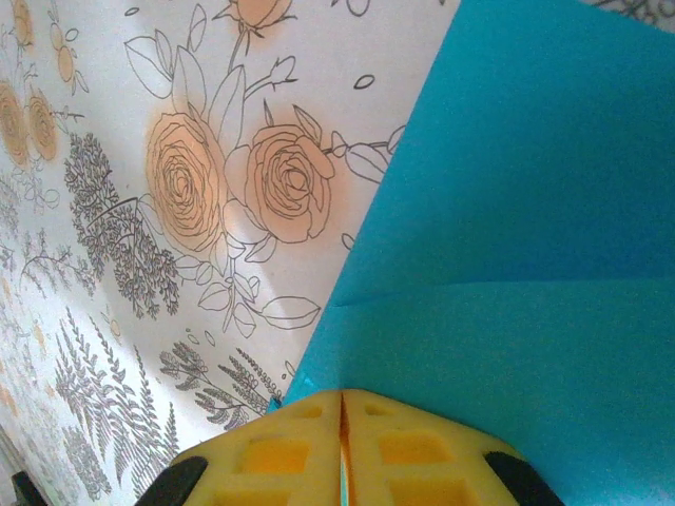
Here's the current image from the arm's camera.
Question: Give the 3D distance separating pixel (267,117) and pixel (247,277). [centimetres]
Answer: 4.1 centimeters

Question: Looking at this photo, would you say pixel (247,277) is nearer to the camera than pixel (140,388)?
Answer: yes

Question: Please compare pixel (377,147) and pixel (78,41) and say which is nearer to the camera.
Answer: pixel (377,147)

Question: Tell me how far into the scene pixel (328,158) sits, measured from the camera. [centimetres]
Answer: 8.1 centimeters

